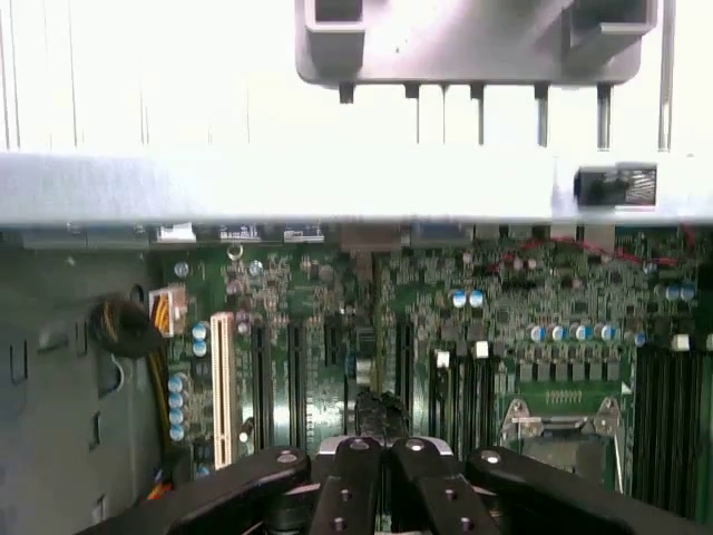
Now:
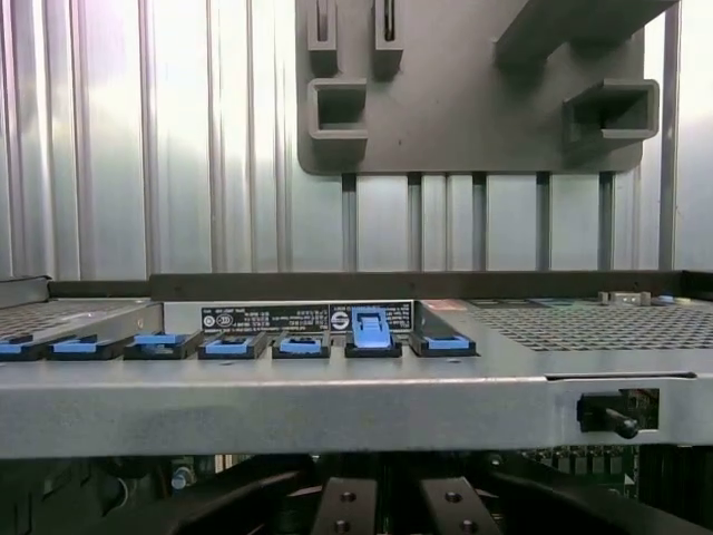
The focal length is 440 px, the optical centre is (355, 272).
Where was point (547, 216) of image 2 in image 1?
[545, 128]
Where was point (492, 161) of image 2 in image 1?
[491, 69]
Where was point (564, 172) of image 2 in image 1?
[562, 82]
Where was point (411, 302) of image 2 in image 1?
hidden
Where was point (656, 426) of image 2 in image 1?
[654, 203]
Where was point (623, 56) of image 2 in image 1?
out of view
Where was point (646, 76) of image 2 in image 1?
out of view
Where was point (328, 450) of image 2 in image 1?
[325, 218]
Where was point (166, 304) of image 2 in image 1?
hidden
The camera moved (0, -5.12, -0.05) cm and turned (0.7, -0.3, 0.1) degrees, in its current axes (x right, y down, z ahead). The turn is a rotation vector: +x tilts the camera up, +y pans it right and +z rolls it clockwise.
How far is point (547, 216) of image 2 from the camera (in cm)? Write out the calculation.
In image 1: (545, 128)
Lens distortion: small
Without the rotation = (545, 128) rotated by (-0.7, 0.3, -0.1) degrees = (547, 133)
Parallax in y = 133 - 216 = -83 px
Pixels from centre = 133 - 272 = -139 px
Depth = (focal length * move down - pixels from centre * move ahead) / parallax = (440 * (-5.12) - (-139) * (-0.05)) / (-83) = (-2252.8 - 6.95) / (-83) = -2259.75 / (-83) = 27.2 cm
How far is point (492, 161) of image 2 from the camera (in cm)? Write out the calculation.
In image 1: (491, 69)
Lens distortion: small
Without the rotation = (491, 69) rotated by (-0.7, 0.3, -0.1) degrees = (492, 75)
Parallax in y = 75 - 161 = -86 px
Pixels from centre = 75 - 272 = -197 px
Depth = (focal length * move down - pixels from centre * move ahead) / parallax = (440 * (-5.12) - (-197) * (-0.05)) / (-86) = (-2252.8 - 9.85) / (-86) = -2262.65 / (-86) = 26.3 cm
